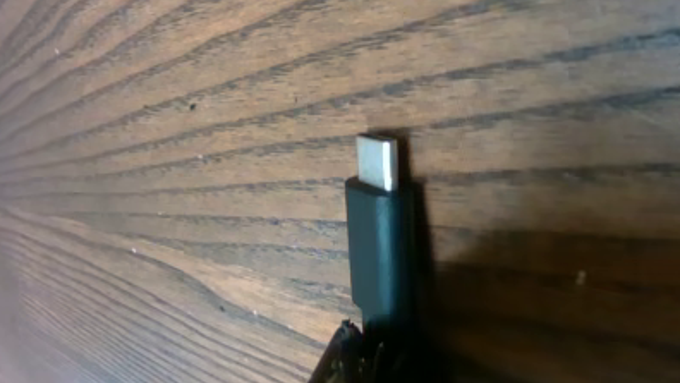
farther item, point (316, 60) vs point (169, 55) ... point (169, 55)
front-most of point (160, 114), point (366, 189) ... point (366, 189)
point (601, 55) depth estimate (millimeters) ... 57
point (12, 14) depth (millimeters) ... 163
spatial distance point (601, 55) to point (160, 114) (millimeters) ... 98
